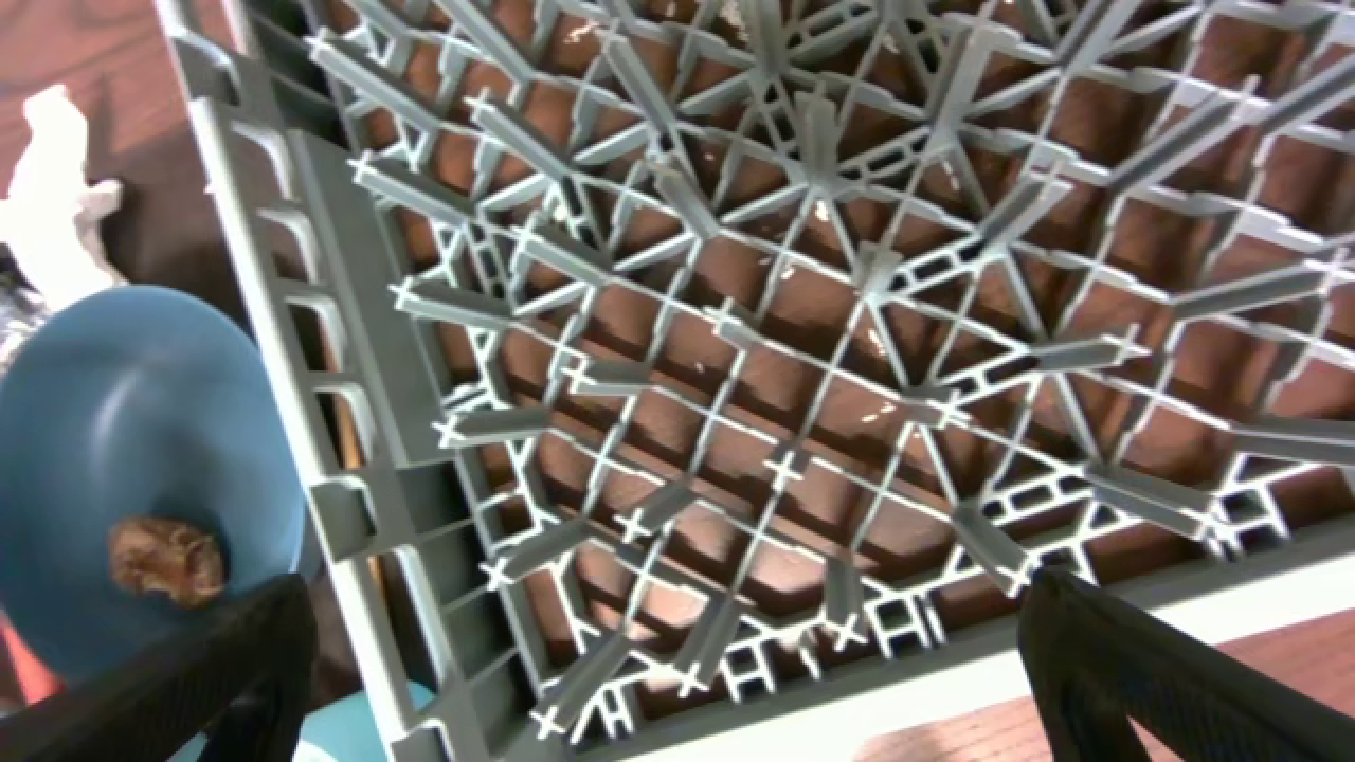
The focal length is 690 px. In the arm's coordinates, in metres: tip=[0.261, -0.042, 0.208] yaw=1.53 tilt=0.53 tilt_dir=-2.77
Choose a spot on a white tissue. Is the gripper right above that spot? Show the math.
White tissue: pixel (53, 208)
Going straight down, the gripper lands at: (782, 484)
Error right in the image ≈ -0.387 m
Error up in the image ≈ 0.137 m
Image right, in the arm's axes = (cos(yaw), sin(yaw)) = (cos(1.53), sin(1.53)) = (0.041, 0.999)
Image up, in the arm's axes = (-sin(yaw), cos(yaw)) = (-0.999, 0.041)
Move = error right · image right + error up · image up = -0.387 · (0.041, 0.999) + 0.137 · (-0.999, 0.041) = (-0.153, -0.381) m
New position = tip + move = (0.261, -0.042) + (-0.153, -0.381) = (0.108, -0.423) m
Distance to move = √((-0.153)² + (-0.381)²) = 0.411 m
Lined up (within 0.02 m)? 0.411 ≥ 0.02, so no
